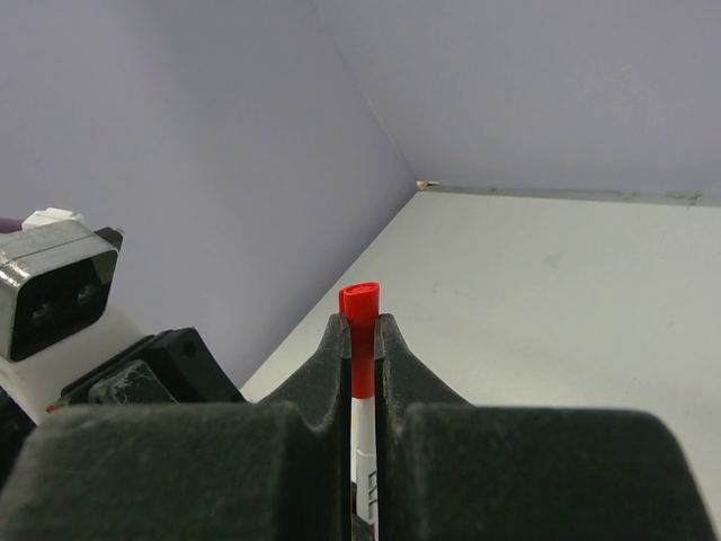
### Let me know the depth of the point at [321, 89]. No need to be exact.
780 mm

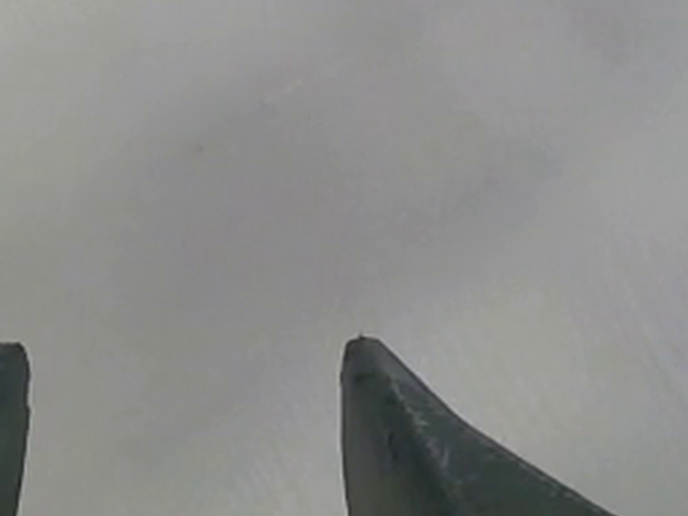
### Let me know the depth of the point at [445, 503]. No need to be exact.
91 mm

